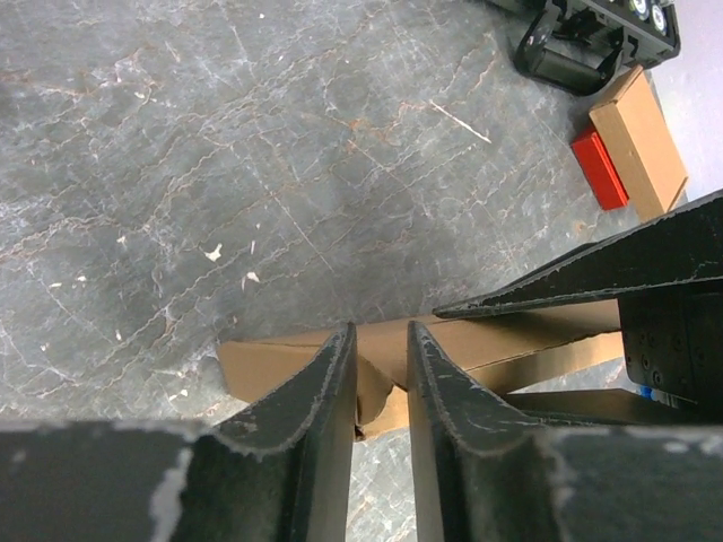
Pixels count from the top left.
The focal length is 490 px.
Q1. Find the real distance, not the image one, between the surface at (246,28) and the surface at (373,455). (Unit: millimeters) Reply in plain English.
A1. I'd say 278mm.

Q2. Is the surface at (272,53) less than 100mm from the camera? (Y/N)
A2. N

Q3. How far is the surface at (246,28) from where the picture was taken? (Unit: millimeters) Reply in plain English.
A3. Close to 301mm.

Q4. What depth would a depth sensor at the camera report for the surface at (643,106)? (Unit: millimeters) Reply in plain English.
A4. Approximately 458mm.

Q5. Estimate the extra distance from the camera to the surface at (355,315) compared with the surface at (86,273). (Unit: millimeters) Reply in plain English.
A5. That's about 77mm.

